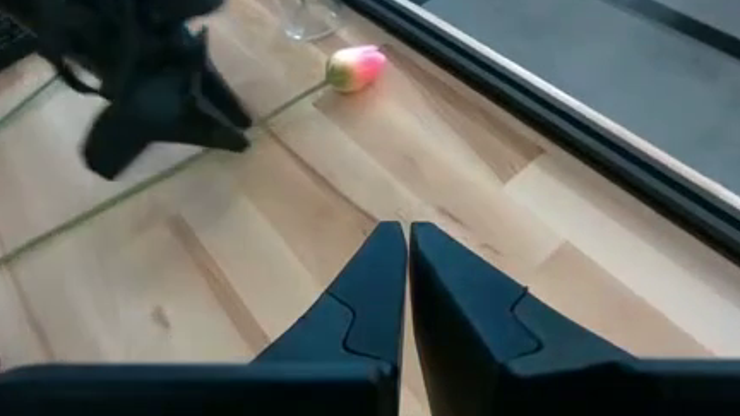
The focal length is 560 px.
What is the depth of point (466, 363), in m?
0.071
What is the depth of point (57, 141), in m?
0.485
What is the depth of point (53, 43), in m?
0.331
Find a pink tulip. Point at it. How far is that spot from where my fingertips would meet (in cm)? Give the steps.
Where the fingertips would meet: pixel (416, 253), depth ≈ 10.9 cm
Pink tulip: pixel (353, 69), depth ≈ 43.5 cm
Ahead = object depth − fingertip depth = 43.5 − 10.9 = 32.6 cm
Right of the fingertips ≈ -1.7 cm
Down from the fingertips ≈ -8.8 cm
Straight-line distance = √(ahead² + right² + down²) = √(32.6² + (-1.7)² + (-8.8)²) = 33.8 cm
